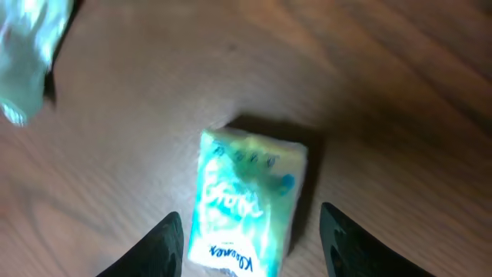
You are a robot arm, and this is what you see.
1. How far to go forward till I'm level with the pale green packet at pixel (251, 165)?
0.026 m
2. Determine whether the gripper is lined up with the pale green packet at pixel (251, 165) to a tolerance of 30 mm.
Yes
